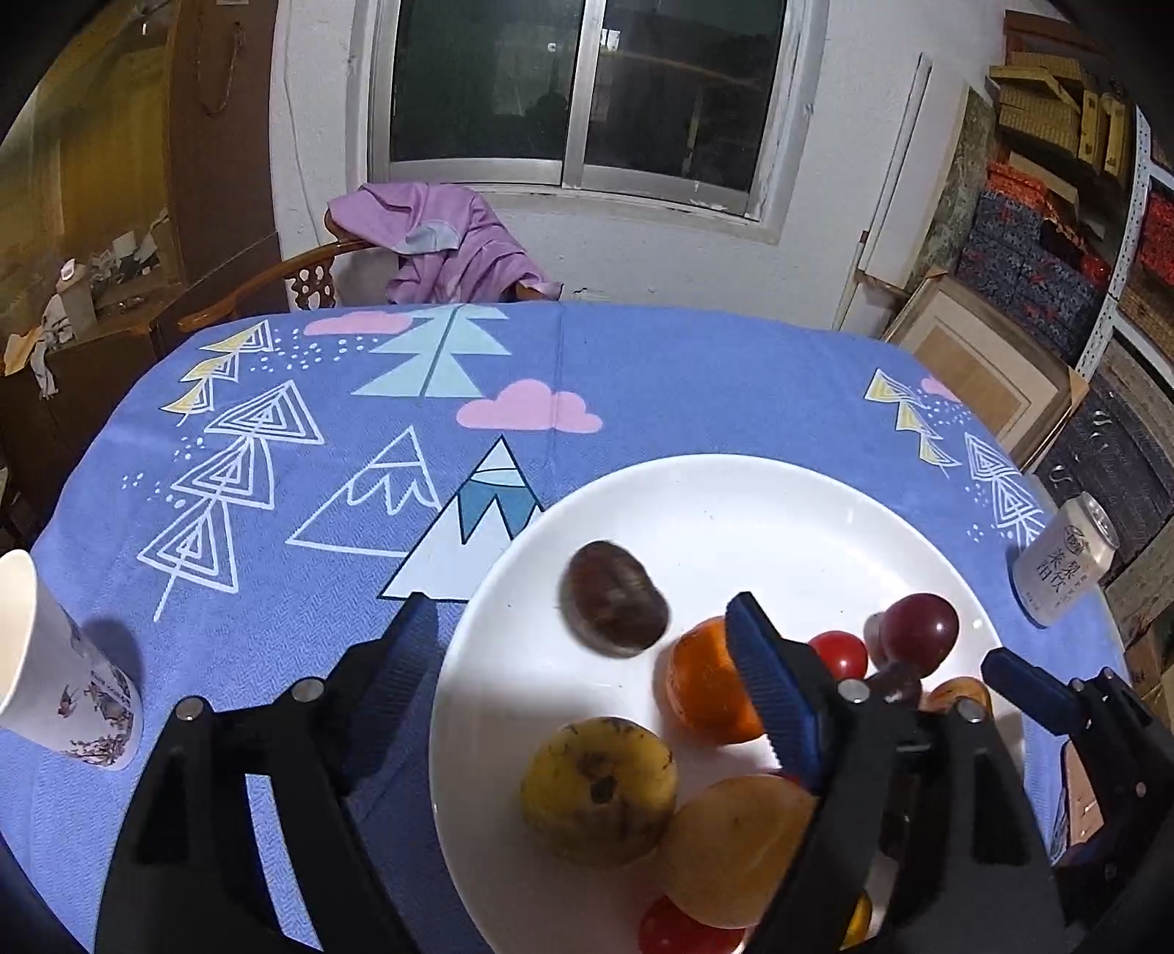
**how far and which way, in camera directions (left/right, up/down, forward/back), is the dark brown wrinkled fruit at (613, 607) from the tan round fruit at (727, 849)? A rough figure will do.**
Left: 0.02 meters / up: 0.04 meters / forward: 0.08 meters.

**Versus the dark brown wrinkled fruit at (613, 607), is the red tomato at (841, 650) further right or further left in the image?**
Right.

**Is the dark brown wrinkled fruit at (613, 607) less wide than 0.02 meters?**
Nope.

